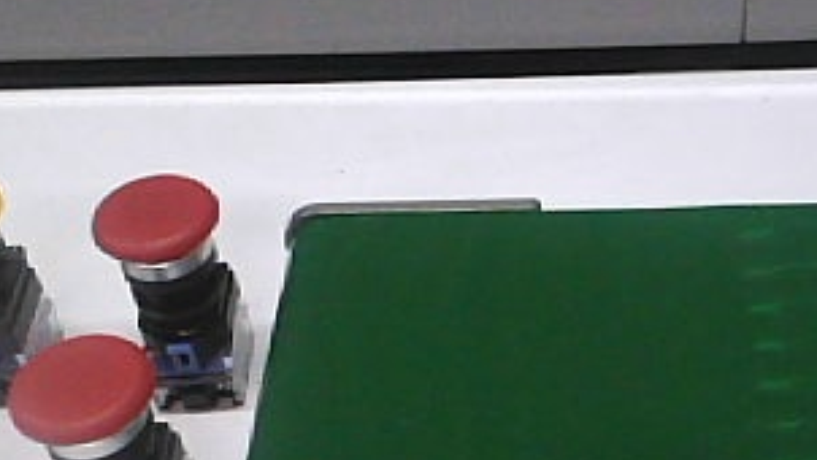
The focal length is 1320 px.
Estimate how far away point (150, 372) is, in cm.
36.7
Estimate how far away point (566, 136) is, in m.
0.550
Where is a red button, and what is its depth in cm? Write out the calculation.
Pixel: (155, 220)
Opposite edges: (96, 219), (217, 219)
Size in the image = 217 - 96 = 121 px
True size ≈ 3.7 cm
Depth = focal length · true size / size in the image = 1320 · 3.7 / 121 = 40.4 cm
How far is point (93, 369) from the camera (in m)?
0.366
